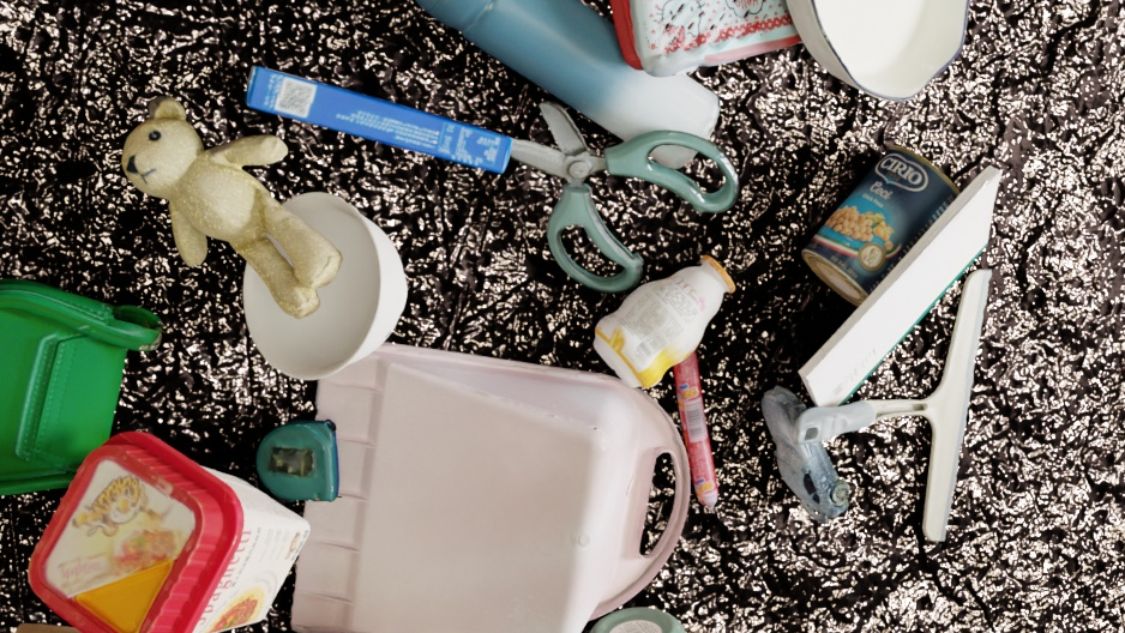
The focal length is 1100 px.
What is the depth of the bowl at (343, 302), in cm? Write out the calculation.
Edge pixels: (322, 192), (322, 378)
Physical size ≈ 12.1 cm
Size in the image = 378 − 192 = 186 px
Distance = focal length × physical size ÷ size in the image = 1100 × 12.1 ÷ 186 = 71.6 cm
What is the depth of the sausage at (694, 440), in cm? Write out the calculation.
Edge pixels: (684, 360), (708, 508)
Physical size ≈ 11.8 cm
Size in the image = √((708 − 684)² + (508 − 360)²) = 150 px
Distance = focal length × physical size ÷ size in the image = 1100 × 11.8 ÷ 150 = 86.5 cm
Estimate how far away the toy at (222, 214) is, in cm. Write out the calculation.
Edge pixels: (122, 149), (340, 257)
Physical size ≈ 14.9 cm
Size in the image = √((340 − 122)² + (257 − 149)²) = 243 px
Distance = focal length × physical size ÷ size in the image = 1100 × 14.9 ÷ 243 = 67.4 cm
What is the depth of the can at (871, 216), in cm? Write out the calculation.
Edge pixels: (931, 163), (825, 284)
Physical size ≈ 12.5 cm
Size in the image = √((931 − 825)² + (284 − 163)²) = 161 px
Distance = focal length × physical size ÷ size in the image = 1100 × 12.5 ÷ 161 = 85.4 cm
